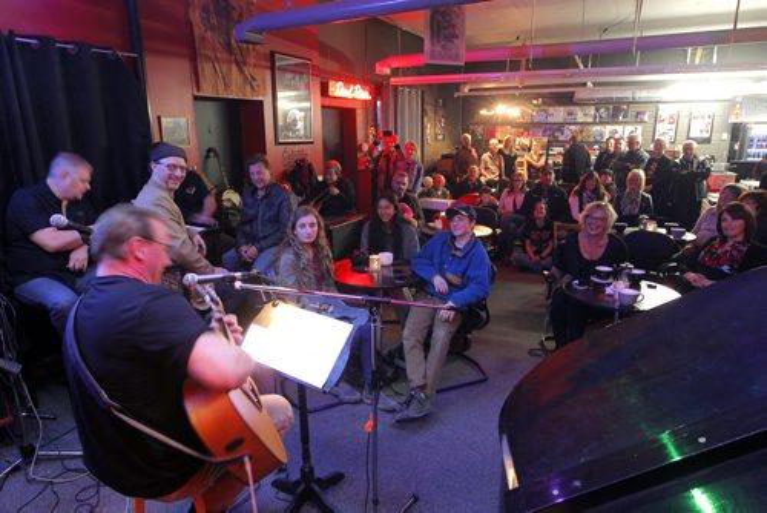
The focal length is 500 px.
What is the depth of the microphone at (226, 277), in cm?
177.2
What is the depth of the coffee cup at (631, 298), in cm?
310.9
